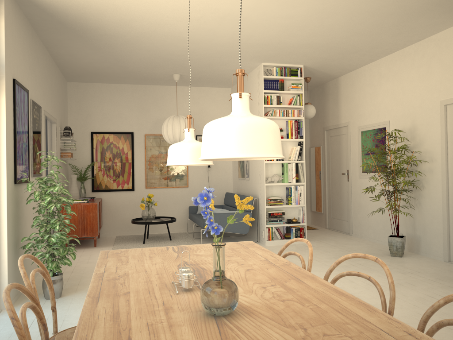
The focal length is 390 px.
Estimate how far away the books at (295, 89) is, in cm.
649.8
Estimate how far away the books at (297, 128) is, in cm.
649.4
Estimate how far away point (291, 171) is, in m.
6.462
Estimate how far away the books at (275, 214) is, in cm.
637.3
